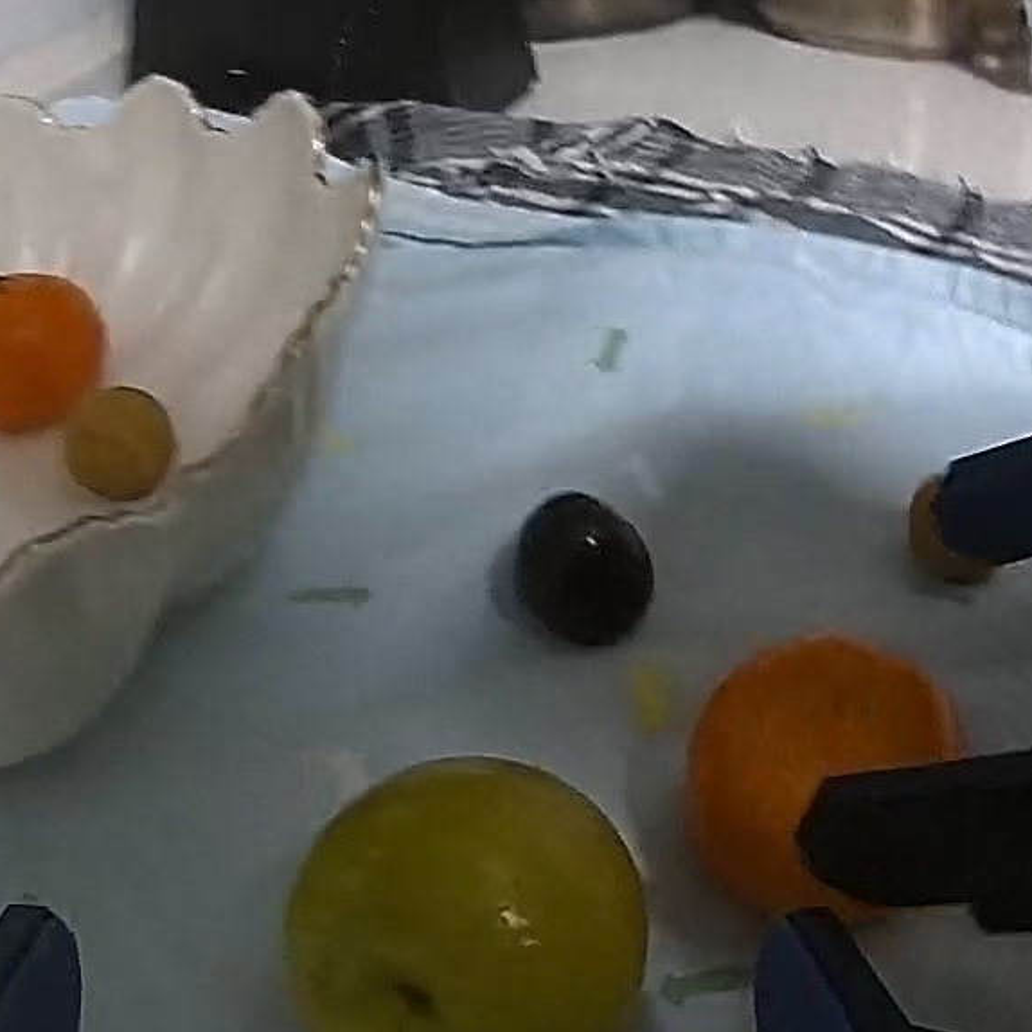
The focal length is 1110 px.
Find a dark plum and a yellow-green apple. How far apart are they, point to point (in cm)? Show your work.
Dark plum: at (585, 570), depth ≈ 20.1 cm
Yellow-green apple: at (468, 934), depth ≈ 12.9 cm
Offset across the image ≈ 5.3 cm
Depth offset = 20.1 - 12.9 = 7.2 cm
Straight-line distance = √(offset across the image² + depth offset²) = √(5.3² + 7.2²) = 8.9 cm
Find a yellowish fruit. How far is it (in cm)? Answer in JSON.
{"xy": [117, 439], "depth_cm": 24.0}
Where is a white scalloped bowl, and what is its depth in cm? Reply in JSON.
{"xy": [231, 202], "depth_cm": 27.7}
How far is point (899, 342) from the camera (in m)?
0.256
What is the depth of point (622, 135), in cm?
38.1
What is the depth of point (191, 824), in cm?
19.1
